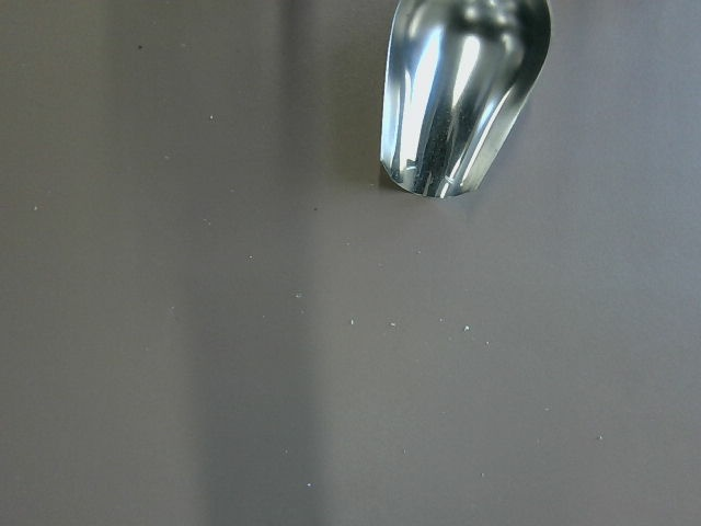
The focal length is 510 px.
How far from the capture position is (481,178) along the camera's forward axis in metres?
0.331

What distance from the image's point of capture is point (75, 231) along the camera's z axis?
36.4cm

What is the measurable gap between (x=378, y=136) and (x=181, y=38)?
15.5 cm

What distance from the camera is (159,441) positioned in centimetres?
36.9

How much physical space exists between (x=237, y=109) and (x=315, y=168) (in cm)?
6.9

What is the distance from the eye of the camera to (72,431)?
14.61 inches

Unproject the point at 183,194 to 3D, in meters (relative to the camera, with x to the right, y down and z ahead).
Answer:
(-0.120, -0.048, 0.360)

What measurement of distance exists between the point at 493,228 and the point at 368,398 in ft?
0.489

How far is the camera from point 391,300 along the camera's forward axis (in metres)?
0.358

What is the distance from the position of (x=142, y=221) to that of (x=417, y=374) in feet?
0.736

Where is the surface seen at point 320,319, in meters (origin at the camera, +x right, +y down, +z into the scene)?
(-0.022, 0.041, 0.361)

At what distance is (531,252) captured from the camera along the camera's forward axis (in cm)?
35.3

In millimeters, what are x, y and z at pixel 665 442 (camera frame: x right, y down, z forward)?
(221, 128, 356)

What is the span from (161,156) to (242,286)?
10.9cm

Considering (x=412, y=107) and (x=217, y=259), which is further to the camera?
(x=217, y=259)

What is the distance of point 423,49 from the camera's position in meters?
0.323

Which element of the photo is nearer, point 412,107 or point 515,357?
point 412,107

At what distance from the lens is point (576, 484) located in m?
0.360

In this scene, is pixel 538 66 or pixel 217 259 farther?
pixel 217 259

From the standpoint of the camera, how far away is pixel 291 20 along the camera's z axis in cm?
35.2

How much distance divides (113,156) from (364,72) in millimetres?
187
